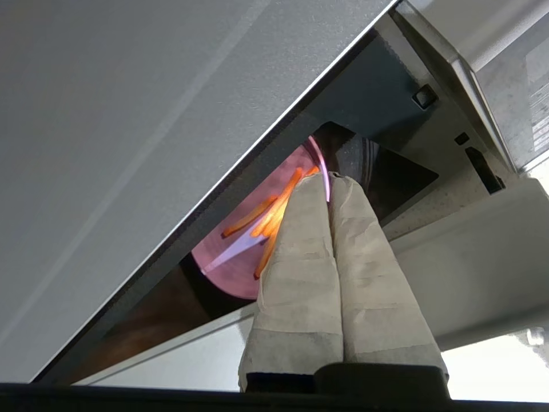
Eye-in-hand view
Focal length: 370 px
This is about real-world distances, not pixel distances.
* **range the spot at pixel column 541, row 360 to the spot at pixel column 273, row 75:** 340 millimeters
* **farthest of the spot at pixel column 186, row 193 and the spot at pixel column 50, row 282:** the spot at pixel column 50, row 282
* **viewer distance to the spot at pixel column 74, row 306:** 201 millimeters
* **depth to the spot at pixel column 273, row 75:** 124 millimeters
